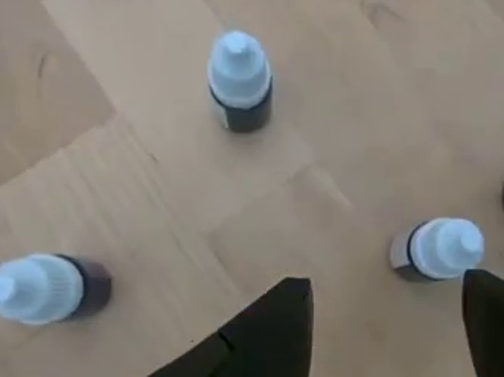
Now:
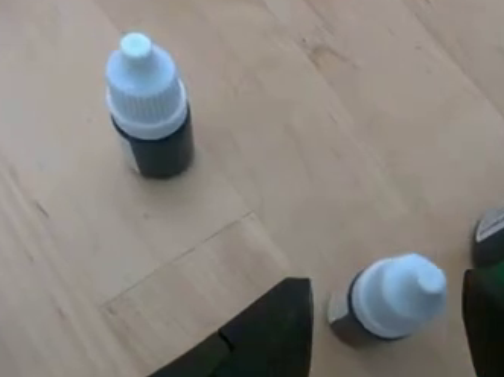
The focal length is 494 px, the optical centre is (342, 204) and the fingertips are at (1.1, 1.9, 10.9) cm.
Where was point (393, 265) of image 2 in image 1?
[442, 226]
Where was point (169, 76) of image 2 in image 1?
[260, 64]
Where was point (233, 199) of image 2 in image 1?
[303, 149]
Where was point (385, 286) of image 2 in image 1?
[437, 243]
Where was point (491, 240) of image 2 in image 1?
out of view
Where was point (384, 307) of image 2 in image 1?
[435, 257]
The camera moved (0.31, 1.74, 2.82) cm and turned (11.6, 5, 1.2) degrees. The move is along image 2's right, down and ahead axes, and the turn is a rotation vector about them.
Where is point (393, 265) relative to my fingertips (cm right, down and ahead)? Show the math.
Match in image 1: (442, 226)
Lens distortion: small
Without the rotation = (442, 226) rotated by (-11.6, -5, -1.2) degrees = (401, 326)
Disparity in y = 326 − 265 = 61 px
Pixels from centre = 326 − 204 = 122 px
Depth = (focal length × move down − pixels from centre × move ahead) / disparity = (494 × 1.74 − 122 × 2.82) / 61 = (859.56 − 344.04) / 61 = 515.52 / 61 = 8.5 cm
Right of the camera = (x − centre x) × depth / focal length = (393 − 342) × 8.5 / 494 = 0.9 cm
Down from the camera = (y − centre y) × depth / focal length = (265 − 204) × 8.5 / 494 = 1.0 cm
Offset = (right, down, depth) − fingertips = (0.9, 1.0, 8.5) − (1.1, 1.9, 10.9) = (-0.2, -0.9, -2.4) cm
If I closed now, would that point be between the fingertips? maybe
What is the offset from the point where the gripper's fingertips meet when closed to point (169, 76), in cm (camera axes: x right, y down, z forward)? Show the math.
Match in image 1: (260, 64)
Lens distortion: small
Without the rotation = (260, 64) rotated by (-11.6, -5, -1.2) degrees = (217, 168)
Disparity in y = 168 − 76 = 92 px
Pixels from centre = 168 − 204 = -36 px
Depth = (focal length × move down − pixels from centre × move ahead) / disparity = (494 × 1.74 − (-36) × 2.82) / 92 = (859.56 − (-101.52)) / 92 = 961.08 / 92 = 10.4 cm
Right of the camera = (x − centre x) × depth / focal length = (169 − 342) × 10.4 / 494 = -3.6 cm
Down from the camera = (y − centre y) × depth / focal length = (76 − 204) × 10.4 / 494 = -2.7 cm
Offset = (right, down, depth) − fingertips = (-3.6, -2.7, 10.4) − (1.1, 1.9, 10.9) = (-4.7, -4.6, -0.5) cm
If I closed now, would that point be between the fingertips? no
